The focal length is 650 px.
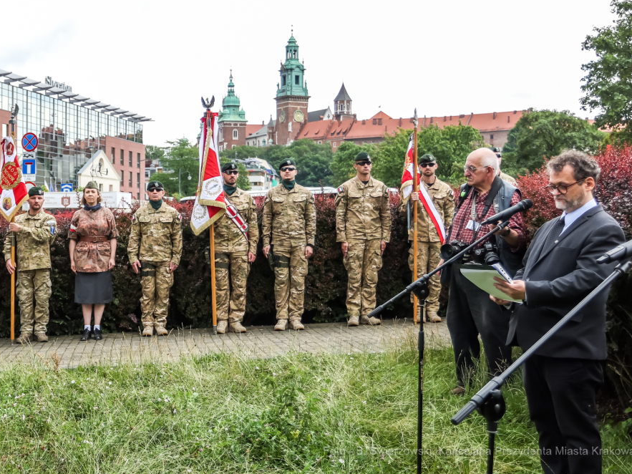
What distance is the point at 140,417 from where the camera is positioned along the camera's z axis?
5.05 m

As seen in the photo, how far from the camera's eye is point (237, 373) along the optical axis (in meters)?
6.35

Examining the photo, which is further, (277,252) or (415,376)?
(277,252)

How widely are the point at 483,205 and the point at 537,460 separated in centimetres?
202

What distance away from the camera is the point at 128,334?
368 inches

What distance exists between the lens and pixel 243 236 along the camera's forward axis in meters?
9.47

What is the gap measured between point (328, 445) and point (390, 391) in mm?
1305

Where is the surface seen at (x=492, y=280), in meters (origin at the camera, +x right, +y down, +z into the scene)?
(0.99, 0.24, 3.67)

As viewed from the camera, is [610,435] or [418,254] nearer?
[610,435]

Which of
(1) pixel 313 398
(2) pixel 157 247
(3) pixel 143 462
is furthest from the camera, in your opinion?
(2) pixel 157 247

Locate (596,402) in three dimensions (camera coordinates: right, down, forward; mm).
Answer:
(2031, 1200, 4761)

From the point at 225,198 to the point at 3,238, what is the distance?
10.4 ft

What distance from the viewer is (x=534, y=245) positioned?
4.00m

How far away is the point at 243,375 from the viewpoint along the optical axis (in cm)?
633

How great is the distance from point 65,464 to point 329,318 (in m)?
6.40

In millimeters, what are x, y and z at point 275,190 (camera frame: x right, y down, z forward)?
(-594, -684, 9594)

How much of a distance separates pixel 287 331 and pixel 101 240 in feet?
9.66

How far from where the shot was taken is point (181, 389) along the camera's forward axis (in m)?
5.85

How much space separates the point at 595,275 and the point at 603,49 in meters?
35.3

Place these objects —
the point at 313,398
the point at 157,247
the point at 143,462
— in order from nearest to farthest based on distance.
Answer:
the point at 143,462, the point at 313,398, the point at 157,247

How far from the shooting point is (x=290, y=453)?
4510 mm

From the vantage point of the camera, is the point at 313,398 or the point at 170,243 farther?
the point at 170,243

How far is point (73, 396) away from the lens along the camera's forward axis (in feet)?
18.4
